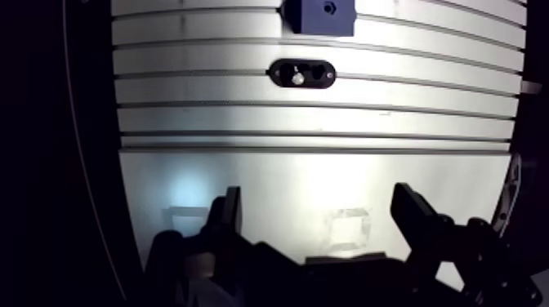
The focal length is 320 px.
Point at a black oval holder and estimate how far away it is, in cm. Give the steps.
Pixel: (321, 73)
Endpoints: (266, 72), (336, 74)
Size in pixels = √((336 − 266)² + (74 − 72)²) = 70 px
Physical size ≈ 10.9 cm
Depth = focal length × physical size / size in pixels = 320 × 10.9 / 70 = 49.8 cm
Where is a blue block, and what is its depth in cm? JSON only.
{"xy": [311, 18], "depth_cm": 38.6}
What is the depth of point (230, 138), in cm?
51.8
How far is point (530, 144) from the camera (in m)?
0.532
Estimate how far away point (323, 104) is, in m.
0.505
